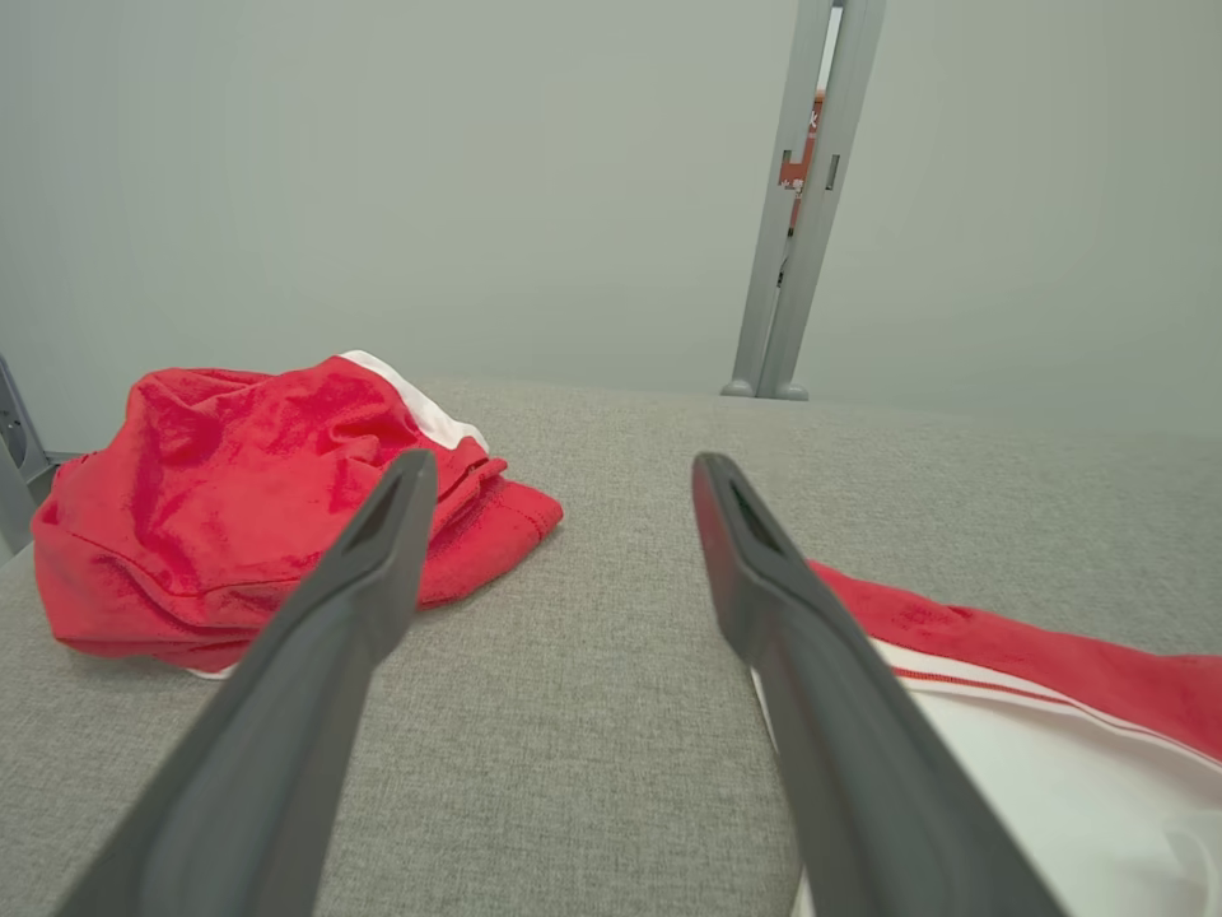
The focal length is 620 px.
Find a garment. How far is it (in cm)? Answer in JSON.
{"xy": [191, 517], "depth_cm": 23.1}
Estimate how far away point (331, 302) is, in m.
0.74
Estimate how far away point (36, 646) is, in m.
0.24
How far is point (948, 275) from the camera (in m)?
0.67
